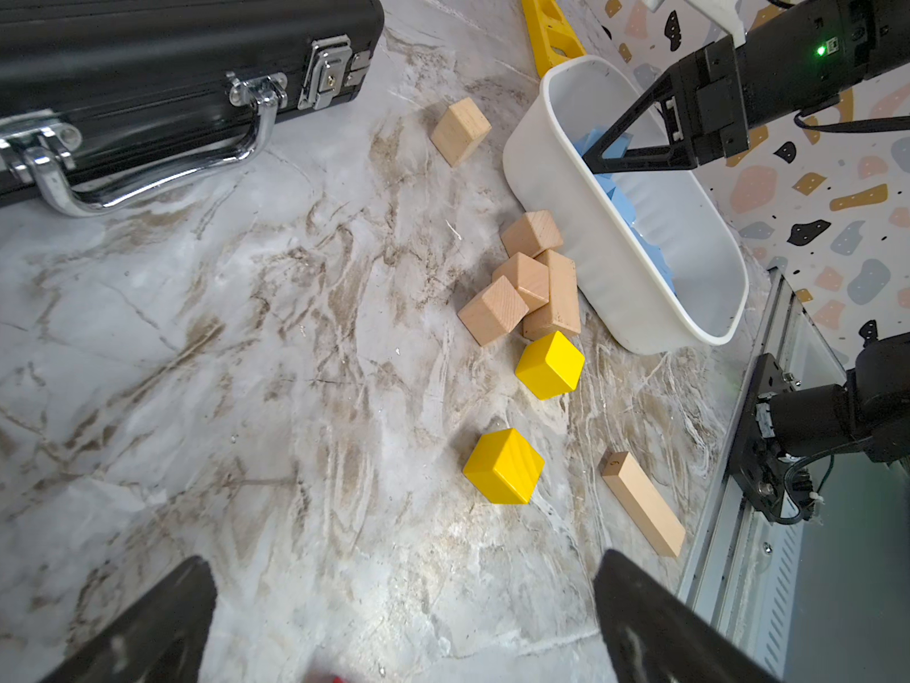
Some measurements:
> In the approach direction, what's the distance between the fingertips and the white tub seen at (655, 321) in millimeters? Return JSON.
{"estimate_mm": 217}
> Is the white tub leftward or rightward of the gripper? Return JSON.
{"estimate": "right"}
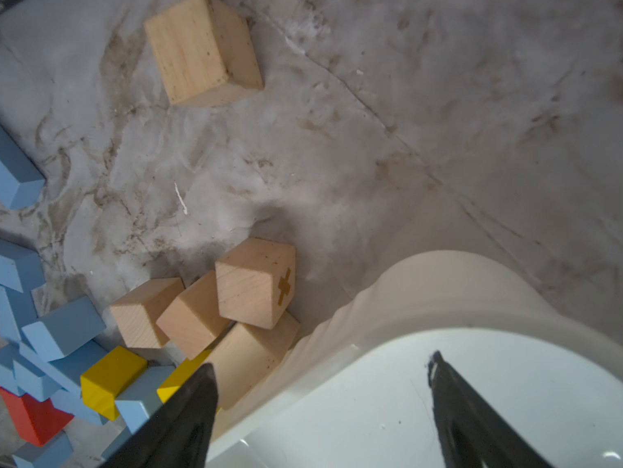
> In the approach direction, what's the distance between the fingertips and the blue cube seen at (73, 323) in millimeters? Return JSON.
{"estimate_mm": 87}
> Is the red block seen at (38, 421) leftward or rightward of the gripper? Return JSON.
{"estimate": "left"}
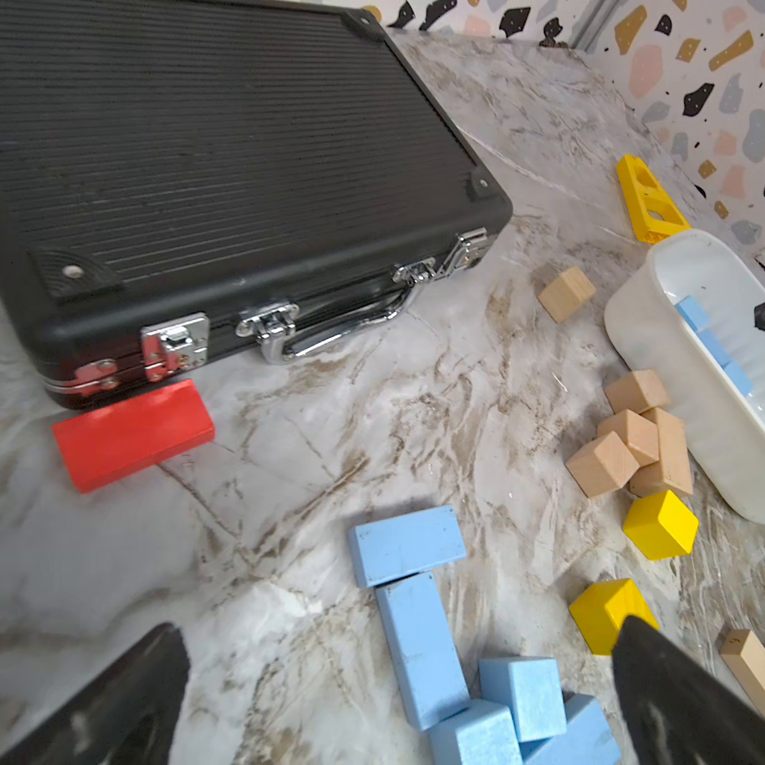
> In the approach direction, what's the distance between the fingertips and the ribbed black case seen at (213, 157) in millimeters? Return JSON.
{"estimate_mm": 185}
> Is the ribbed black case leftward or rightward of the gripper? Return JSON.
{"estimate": "left"}
